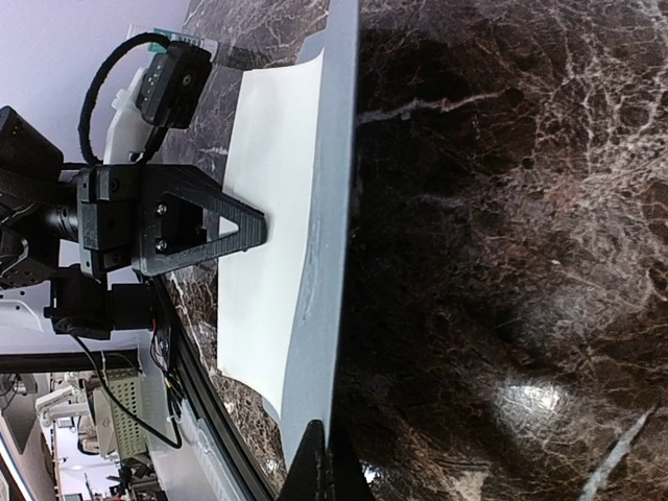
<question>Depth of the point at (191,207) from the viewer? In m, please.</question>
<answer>0.209 m</answer>
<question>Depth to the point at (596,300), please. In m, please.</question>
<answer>0.070 m</answer>
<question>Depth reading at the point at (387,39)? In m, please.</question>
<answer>0.126 m</answer>
